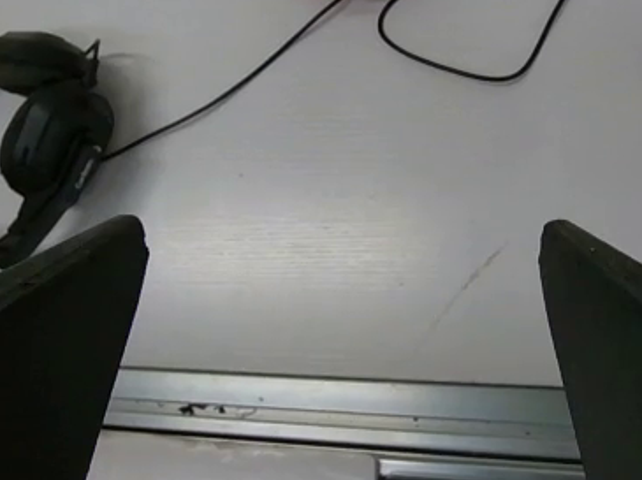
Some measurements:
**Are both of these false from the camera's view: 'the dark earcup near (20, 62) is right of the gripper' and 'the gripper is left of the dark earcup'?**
Yes.

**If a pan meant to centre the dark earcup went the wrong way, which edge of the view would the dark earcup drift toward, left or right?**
Left.

